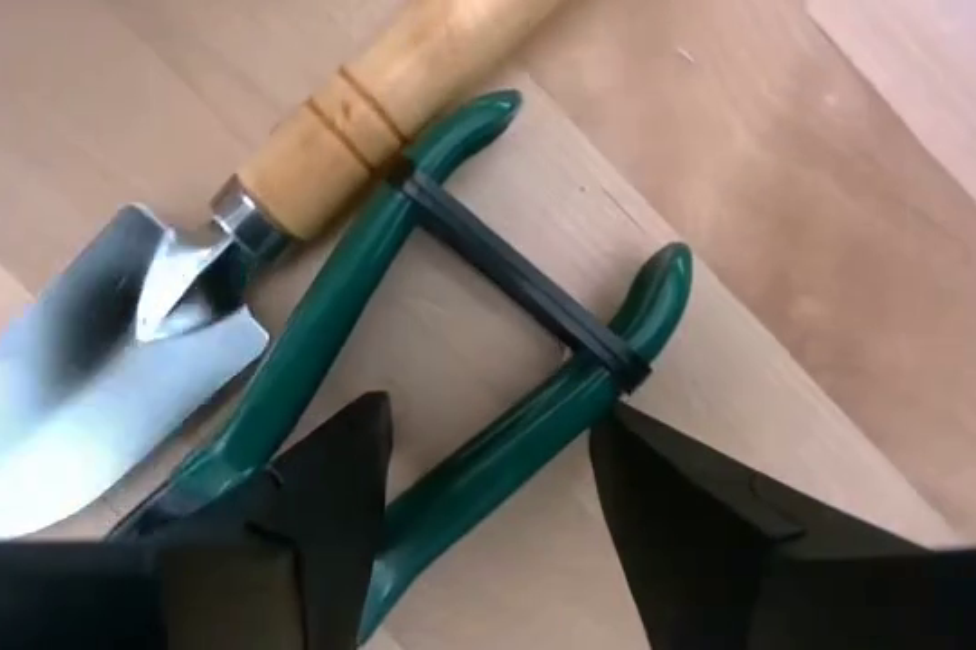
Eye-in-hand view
If the end effector wanted to touch the metal trowel near (x=82, y=407), how should it shift along each of its own axes? [cm] Answer in JSON. Positive means right and up and forward.
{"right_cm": -7, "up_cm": 1, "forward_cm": -1}
